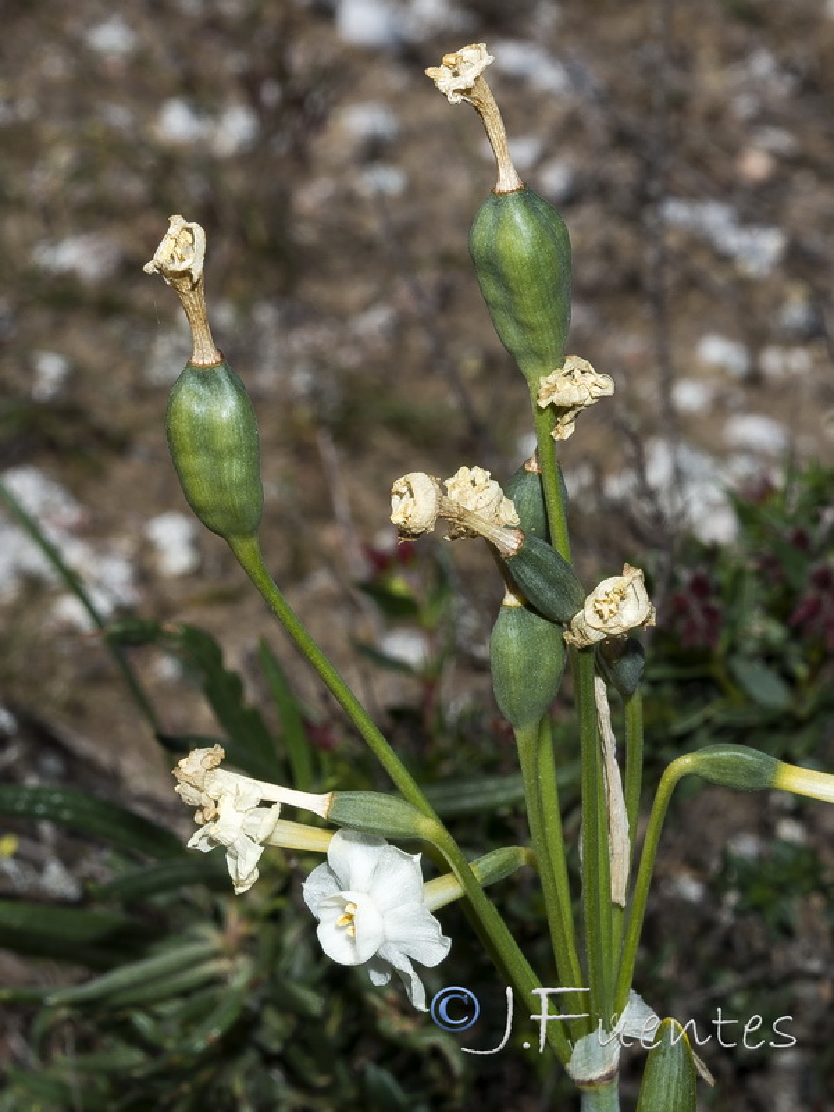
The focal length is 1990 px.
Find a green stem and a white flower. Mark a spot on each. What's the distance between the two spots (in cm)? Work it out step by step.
Green stem: at (403, 783), depth: about 19.3 cm
White flower: at (374, 911), depth: about 18.6 cm
Offset in the image plane: about 1.1 cm
Depth offset = 19.3 - 18.6 = 0.7 cm
Distance = sqrt(offset in the image plane^2 + depth offset^2) = sqrt(1.1^2 + 0.7^2) = 1.3 cm
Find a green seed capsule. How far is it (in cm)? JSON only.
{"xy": [524, 277], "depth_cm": 19.2}
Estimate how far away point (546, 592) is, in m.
0.191
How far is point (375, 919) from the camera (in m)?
0.186
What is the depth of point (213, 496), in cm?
19.1
